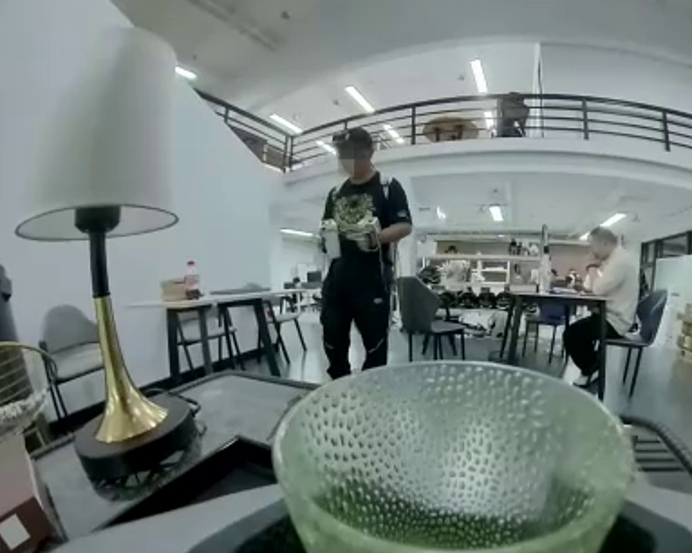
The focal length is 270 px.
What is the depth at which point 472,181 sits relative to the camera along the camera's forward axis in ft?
13.32

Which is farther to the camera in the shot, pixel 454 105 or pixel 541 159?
pixel 454 105

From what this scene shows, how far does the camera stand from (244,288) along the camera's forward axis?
2.98 metres

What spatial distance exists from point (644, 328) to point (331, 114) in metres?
8.43

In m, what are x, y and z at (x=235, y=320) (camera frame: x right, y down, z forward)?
(-1.094, 0.396, 2.769)

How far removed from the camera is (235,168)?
2.93 meters

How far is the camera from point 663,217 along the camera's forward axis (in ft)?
11.31

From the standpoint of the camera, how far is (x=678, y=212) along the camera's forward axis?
9.495 feet

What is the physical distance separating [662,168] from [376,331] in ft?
13.98

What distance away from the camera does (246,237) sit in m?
3.06

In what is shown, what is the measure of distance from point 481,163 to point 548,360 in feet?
9.23

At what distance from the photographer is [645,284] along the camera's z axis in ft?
15.16

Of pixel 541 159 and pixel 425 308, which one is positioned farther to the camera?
pixel 541 159

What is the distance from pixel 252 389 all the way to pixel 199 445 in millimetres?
136

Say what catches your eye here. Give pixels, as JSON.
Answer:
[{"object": "cup", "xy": [448, 501]}]

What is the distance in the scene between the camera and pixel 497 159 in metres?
3.38

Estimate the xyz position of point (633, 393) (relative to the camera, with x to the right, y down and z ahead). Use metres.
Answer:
(2.163, 0.794, 1.196)

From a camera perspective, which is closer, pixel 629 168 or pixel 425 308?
pixel 425 308
